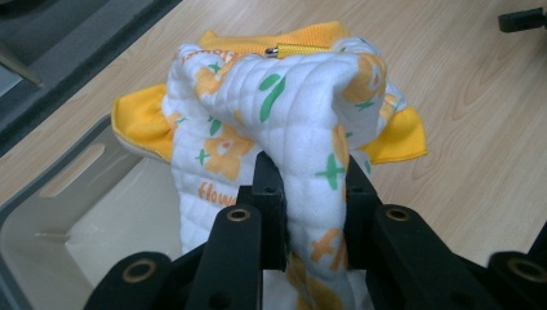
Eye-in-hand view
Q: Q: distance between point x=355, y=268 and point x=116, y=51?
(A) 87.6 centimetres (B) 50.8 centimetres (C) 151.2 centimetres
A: C
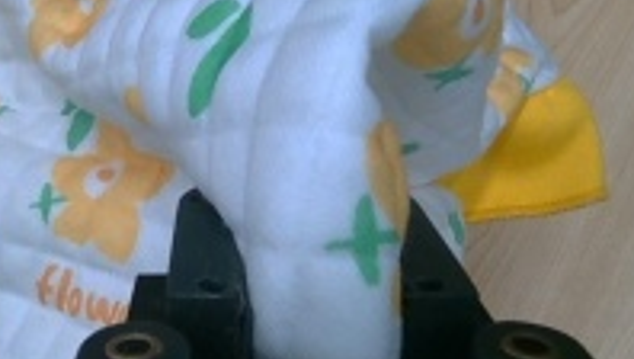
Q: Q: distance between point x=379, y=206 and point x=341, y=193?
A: 0.5 centimetres
